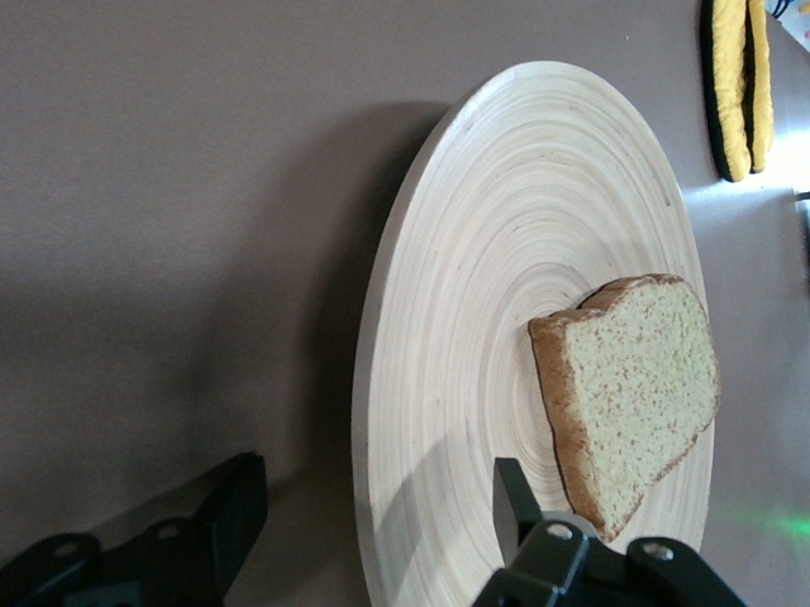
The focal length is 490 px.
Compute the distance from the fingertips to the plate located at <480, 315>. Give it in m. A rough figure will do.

Looks like 0.08 meters.

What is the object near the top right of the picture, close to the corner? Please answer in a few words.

A yellow and black padded item

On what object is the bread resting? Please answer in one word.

Plate

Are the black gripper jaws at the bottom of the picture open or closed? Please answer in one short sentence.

The gripper jaws are open.

